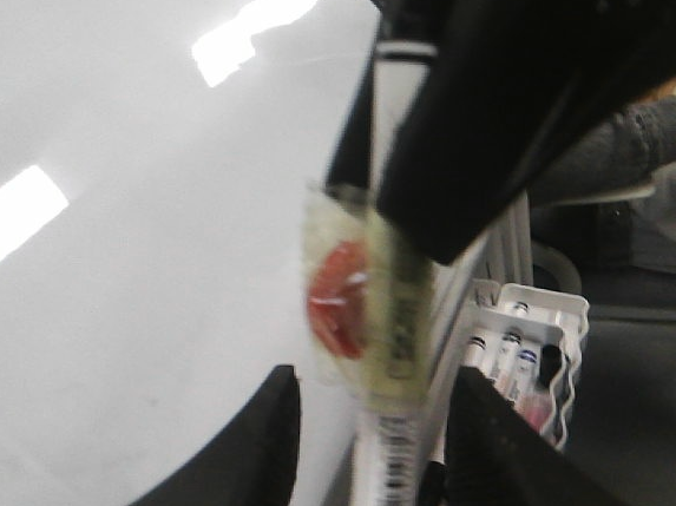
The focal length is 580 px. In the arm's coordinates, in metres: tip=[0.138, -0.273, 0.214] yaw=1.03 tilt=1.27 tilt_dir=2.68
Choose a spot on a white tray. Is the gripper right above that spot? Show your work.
White tray: pixel (533, 360)
Where the gripper would land: (398, 482)
Error right in the picture: about 0.067 m
Error up in the picture: about 0.224 m
Picture right, in the arm's axes = (cos(yaw), sin(yaw)) = (cos(1.03), sin(1.03)) = (0.515, 0.857)
Picture up, in the arm's axes = (-sin(yaw), cos(yaw)) = (-0.857, 0.515)
Move = error right * picture right + error up * picture up = 0.067 * (0.515, 0.857) + 0.224 * (-0.857, 0.515) = (-0.157, 0.173) m
Goal = tip + move = (0.138, -0.273) + (-0.157, 0.173) = (-0.019, -0.100) m
Length of the move = sqrt((-0.157)^2 + 0.173^2) = 0.234 m
Lined up (within 0.02 m)? 0.234 >= 0.02, so no
